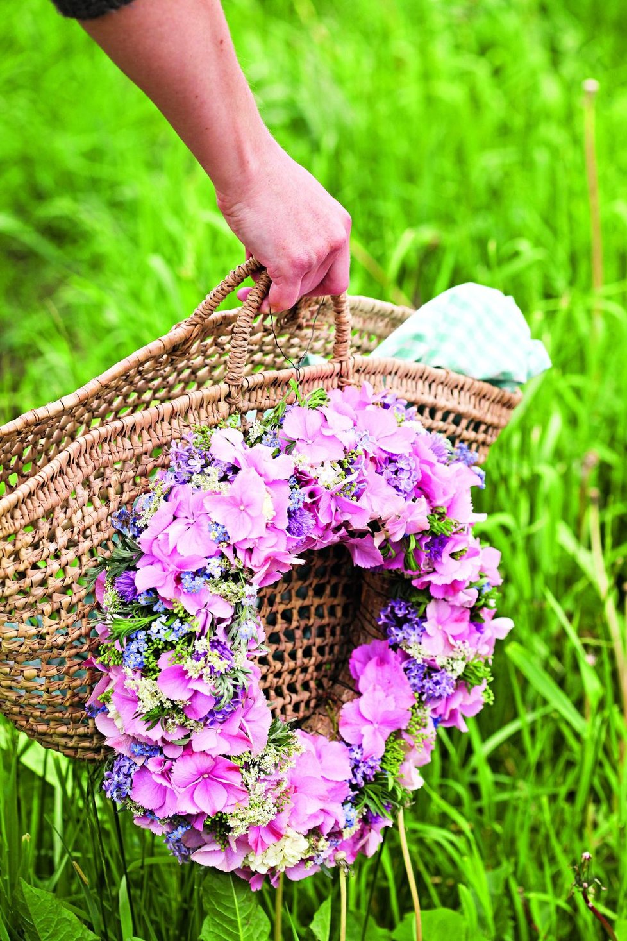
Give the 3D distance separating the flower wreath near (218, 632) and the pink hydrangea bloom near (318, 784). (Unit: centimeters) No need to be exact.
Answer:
Just about 13 centimeters.
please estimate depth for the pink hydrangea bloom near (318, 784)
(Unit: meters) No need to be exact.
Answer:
About 0.80 meters from the camera.
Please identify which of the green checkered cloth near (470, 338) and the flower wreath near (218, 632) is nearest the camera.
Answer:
The closer one is the flower wreath.
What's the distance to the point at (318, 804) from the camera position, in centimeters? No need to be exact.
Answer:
80 centimeters.
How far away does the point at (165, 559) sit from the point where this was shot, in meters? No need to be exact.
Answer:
Approximately 0.75 meters.
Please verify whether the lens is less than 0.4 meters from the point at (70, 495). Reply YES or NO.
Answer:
NO.
